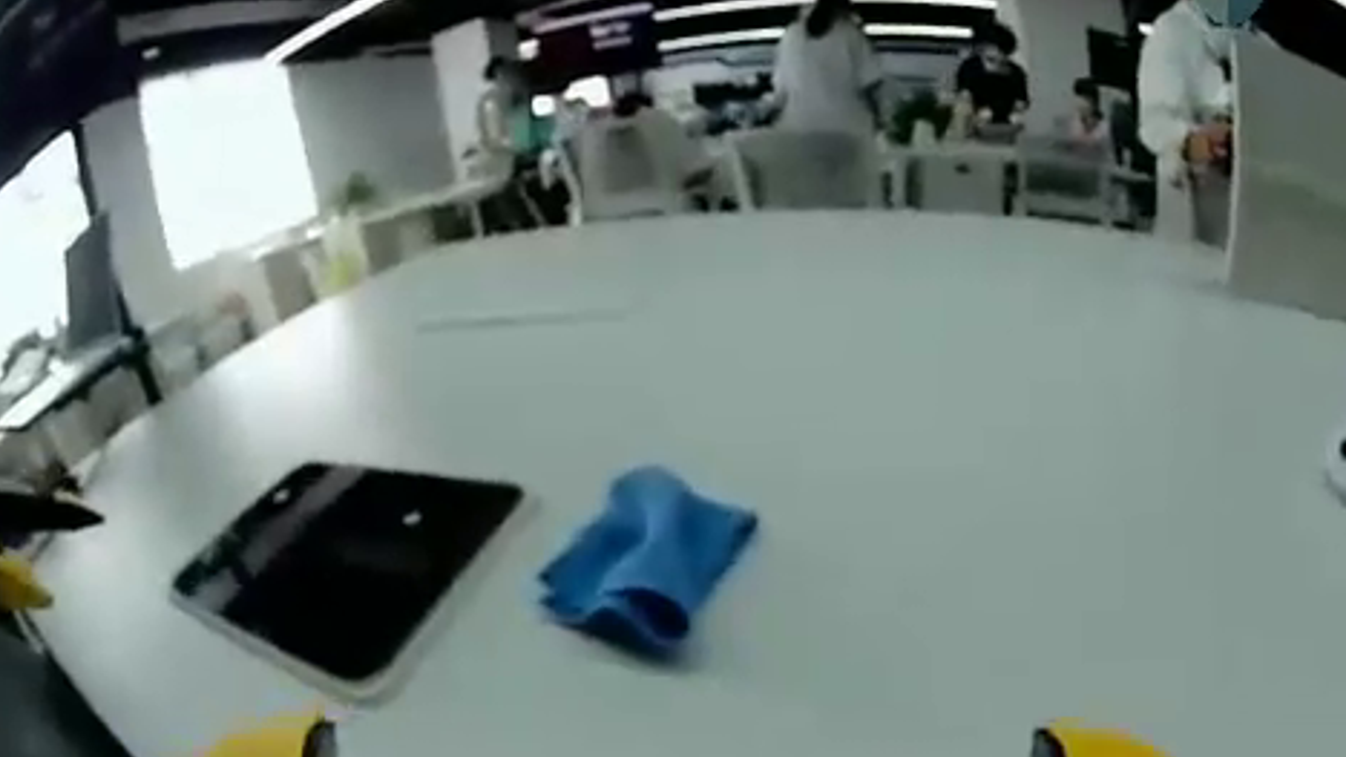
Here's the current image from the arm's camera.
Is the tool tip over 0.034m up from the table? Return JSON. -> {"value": true}
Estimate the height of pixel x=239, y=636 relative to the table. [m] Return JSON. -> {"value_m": 0.000}
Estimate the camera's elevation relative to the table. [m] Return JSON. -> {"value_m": 0.192}
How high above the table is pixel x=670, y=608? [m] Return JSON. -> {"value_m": 0.024}
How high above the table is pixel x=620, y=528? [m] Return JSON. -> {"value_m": 0.016}
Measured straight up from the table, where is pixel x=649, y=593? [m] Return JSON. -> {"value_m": 0.029}
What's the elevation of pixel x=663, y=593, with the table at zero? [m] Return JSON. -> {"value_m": 0.030}
